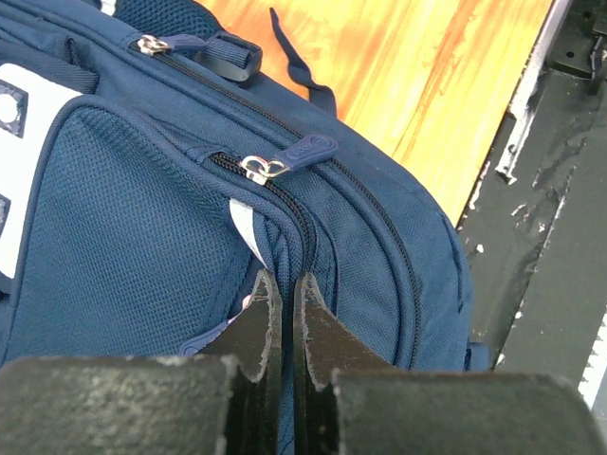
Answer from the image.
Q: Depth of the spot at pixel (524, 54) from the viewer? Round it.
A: Roughly 14 inches
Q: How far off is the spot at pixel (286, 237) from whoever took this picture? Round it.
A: Roughly 5 inches
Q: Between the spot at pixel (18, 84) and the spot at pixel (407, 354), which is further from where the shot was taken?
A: The spot at pixel (18, 84)
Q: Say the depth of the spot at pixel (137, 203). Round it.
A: Roughly 6 inches
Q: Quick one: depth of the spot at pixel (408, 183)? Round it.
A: Roughly 7 inches
